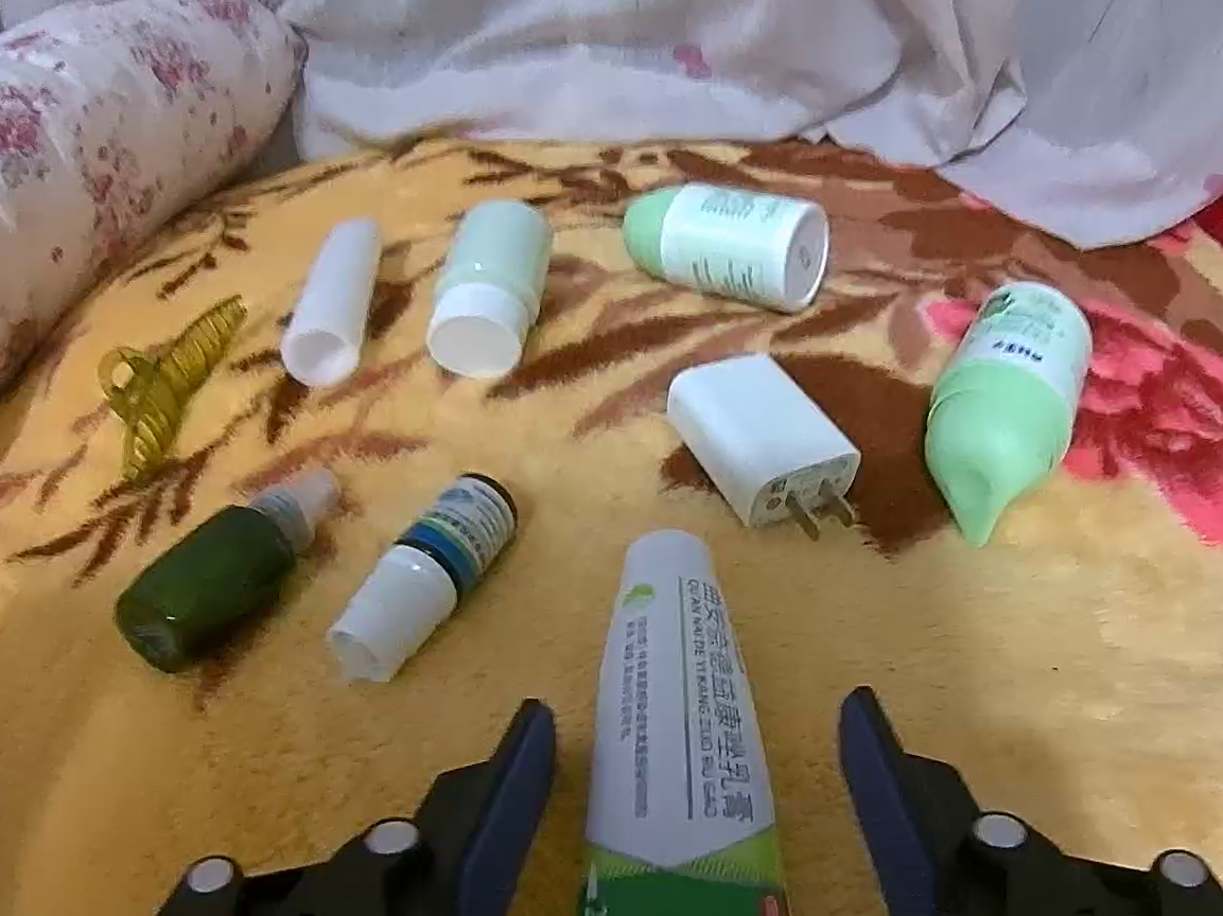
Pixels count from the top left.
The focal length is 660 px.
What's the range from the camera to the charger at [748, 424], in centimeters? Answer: 19.0 cm
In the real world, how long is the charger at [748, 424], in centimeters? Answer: 6.0 cm
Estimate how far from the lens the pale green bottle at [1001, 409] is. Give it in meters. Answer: 0.175 m
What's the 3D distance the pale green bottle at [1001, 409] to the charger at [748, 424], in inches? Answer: 3.0 in
